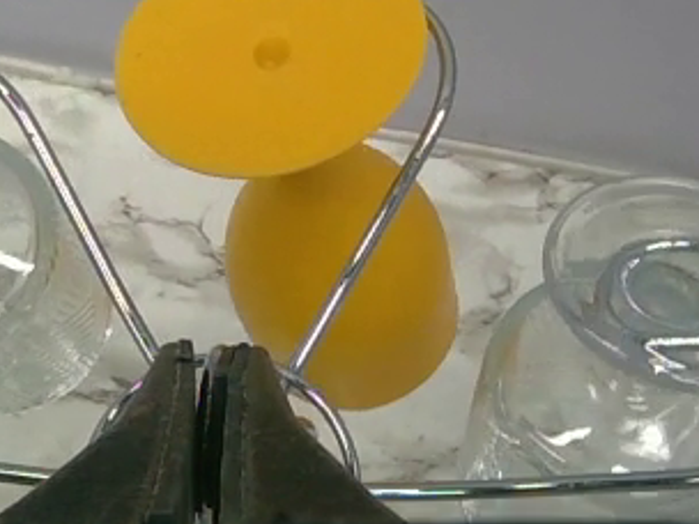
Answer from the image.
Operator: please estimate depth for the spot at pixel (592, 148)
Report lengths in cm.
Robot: 61.0
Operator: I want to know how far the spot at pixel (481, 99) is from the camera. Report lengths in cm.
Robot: 58.3
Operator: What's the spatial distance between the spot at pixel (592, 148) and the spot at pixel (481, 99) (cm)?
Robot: 8.5
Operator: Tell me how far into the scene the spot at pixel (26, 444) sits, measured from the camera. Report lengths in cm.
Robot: 49.5
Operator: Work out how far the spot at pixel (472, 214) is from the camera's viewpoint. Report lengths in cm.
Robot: 59.1
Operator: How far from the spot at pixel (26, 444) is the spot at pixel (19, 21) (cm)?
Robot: 28.1
